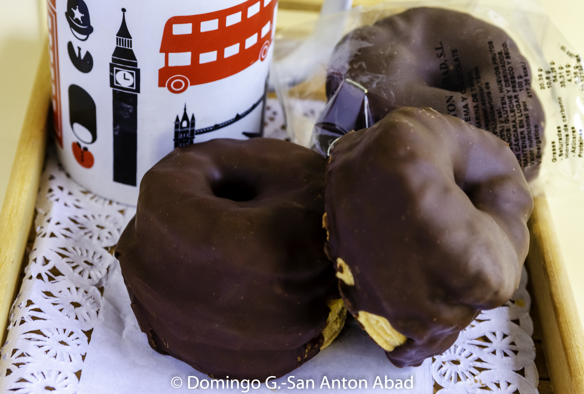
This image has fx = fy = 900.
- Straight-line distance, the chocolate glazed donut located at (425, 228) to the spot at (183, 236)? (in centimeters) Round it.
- 8 cm or so.
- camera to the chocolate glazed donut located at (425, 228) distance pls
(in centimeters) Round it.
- The camera is 27 cm from the chocolate glazed donut located at (425, 228).
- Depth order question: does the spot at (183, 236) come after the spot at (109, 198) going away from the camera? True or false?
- False.
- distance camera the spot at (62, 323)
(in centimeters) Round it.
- Somewhere near 33 cm.
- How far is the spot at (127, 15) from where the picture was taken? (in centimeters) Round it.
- The depth is 32 cm.
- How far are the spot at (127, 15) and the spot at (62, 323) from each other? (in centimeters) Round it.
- They're about 11 cm apart.
